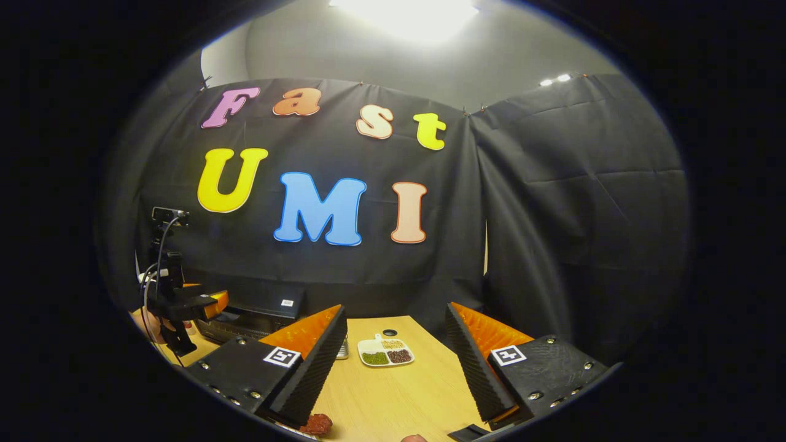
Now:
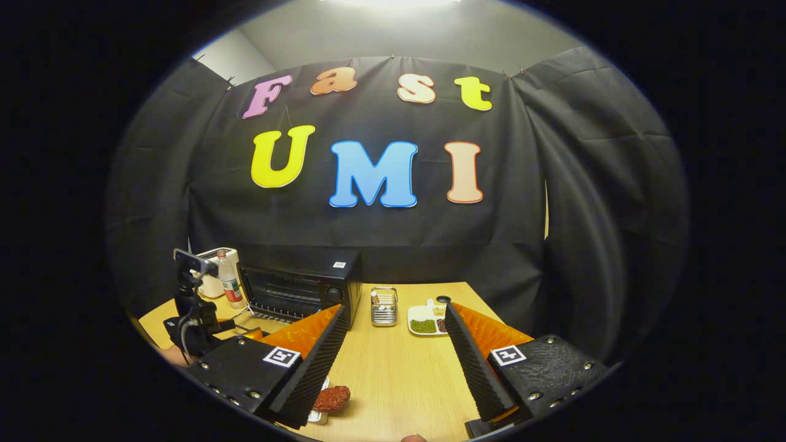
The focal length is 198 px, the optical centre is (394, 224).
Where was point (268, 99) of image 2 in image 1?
[230, 111]
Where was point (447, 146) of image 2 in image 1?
[395, 186]
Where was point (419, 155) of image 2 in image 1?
[367, 193]
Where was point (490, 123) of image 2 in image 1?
[440, 163]
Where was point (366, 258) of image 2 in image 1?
[312, 295]
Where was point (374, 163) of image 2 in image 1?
[322, 199]
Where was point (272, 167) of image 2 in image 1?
[220, 189]
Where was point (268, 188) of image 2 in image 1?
[213, 212]
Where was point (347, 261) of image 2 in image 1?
[294, 299]
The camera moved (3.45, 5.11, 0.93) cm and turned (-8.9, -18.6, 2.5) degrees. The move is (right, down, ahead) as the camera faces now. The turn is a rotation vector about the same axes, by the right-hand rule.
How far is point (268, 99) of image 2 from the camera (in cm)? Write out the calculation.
Match in image 1: (230, 111)
Lens distortion: too large to triangulate
Depth by eye ≈ 69.6 cm
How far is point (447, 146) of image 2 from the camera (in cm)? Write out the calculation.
Match in image 1: (395, 186)
Lens distortion: too large to triangulate
Depth by eye ≈ 76.4 cm
